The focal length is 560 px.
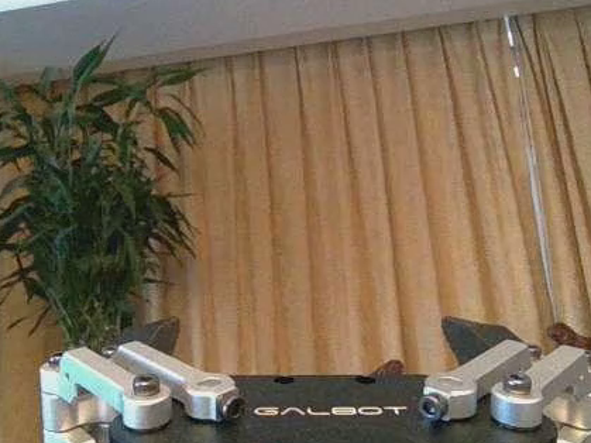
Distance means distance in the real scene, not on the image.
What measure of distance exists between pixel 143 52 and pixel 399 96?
1190 mm

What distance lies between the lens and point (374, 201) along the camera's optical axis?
2.511 m

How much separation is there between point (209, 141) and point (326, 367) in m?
1.175

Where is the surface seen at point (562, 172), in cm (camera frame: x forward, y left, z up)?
(244.5, -116.9, 21.5)

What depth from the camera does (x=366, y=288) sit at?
2.463m

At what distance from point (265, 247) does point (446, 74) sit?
1.164 metres

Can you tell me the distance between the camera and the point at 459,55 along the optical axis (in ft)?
8.467

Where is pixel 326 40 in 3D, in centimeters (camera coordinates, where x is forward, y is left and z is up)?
(261.9, -14.7, 86.5)

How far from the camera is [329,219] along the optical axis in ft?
8.298

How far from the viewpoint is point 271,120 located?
2.640 meters

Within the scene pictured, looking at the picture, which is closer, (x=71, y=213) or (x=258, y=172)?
(x=71, y=213)

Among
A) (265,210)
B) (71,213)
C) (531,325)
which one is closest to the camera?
(71,213)

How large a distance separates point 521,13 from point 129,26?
5.802 feet

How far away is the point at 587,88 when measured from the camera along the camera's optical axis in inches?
98.47

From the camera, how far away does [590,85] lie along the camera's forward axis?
2511 millimetres

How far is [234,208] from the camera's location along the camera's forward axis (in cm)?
259.5

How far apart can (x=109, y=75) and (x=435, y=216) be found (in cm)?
166.9

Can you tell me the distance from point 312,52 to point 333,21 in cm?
34.3

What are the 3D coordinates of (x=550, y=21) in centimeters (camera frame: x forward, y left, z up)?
(256.8, -119.2, 93.3)

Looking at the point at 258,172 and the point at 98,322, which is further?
the point at 258,172

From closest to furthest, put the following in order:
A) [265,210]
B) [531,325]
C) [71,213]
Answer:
[71,213] → [531,325] → [265,210]

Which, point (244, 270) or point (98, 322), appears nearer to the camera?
point (98, 322)

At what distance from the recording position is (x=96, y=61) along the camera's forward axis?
1829mm
